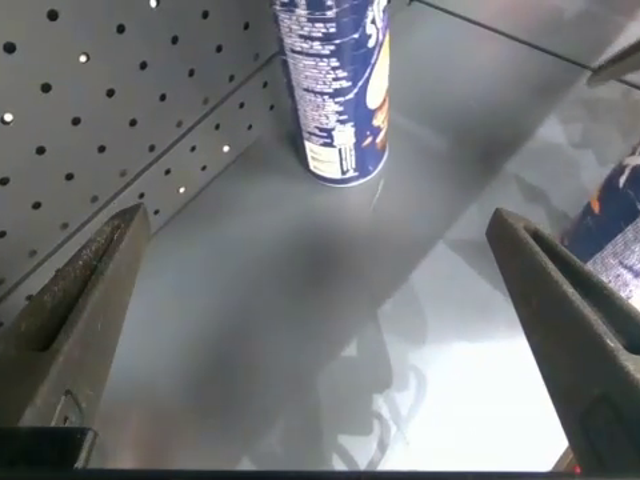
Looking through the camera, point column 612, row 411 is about 3 inches away.
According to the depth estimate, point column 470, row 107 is 14 inches from the camera.
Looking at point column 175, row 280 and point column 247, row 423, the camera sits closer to point column 247, row 423.
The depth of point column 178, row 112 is 11 inches.
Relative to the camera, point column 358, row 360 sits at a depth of 11 inches.
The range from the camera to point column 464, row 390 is 10 inches.
